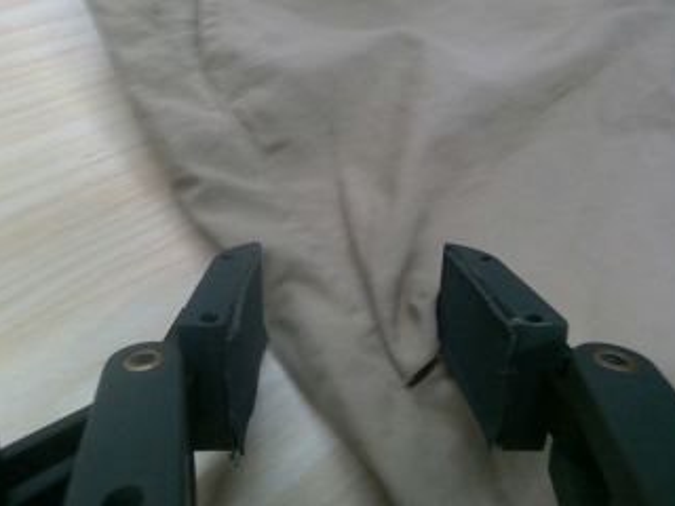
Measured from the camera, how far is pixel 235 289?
0.258ft

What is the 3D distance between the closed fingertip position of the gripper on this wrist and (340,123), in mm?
52

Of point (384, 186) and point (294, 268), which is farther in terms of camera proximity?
point (384, 186)

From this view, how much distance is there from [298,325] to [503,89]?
0.123m

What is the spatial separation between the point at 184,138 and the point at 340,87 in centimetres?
5.3

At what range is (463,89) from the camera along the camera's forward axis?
163 mm

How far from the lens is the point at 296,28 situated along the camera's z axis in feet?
0.553

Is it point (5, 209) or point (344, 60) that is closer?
point (5, 209)

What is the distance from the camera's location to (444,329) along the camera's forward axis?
0.322ft

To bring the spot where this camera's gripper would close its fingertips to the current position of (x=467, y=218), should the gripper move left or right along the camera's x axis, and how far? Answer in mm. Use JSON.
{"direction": "right", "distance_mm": 34}

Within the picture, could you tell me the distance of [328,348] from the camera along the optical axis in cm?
9.6

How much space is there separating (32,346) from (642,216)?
181mm

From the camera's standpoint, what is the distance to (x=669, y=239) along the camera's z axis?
149 mm

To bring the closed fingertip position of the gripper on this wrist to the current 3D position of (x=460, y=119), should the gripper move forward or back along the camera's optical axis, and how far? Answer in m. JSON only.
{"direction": "forward", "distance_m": 0.040}

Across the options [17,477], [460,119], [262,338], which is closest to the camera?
[17,477]

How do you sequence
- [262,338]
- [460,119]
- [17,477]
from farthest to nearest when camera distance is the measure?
1. [460,119]
2. [262,338]
3. [17,477]

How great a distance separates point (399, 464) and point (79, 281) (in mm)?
90

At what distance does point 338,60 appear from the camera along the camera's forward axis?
15.3 centimetres

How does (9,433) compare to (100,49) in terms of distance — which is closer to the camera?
(9,433)

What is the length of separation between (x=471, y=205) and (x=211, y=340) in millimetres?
93

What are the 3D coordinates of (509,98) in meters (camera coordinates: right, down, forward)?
(0.061, -0.056, 0.168)

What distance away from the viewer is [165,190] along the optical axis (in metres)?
0.119

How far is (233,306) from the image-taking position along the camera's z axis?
0.074m

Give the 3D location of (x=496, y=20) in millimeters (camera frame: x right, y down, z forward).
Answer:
(66, -97, 194)

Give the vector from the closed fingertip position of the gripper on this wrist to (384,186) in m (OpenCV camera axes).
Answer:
(0.011, -0.026, 0.014)

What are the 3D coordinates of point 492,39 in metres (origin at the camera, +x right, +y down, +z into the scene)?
(0.062, -0.086, 0.187)

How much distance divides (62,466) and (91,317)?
0.059 m
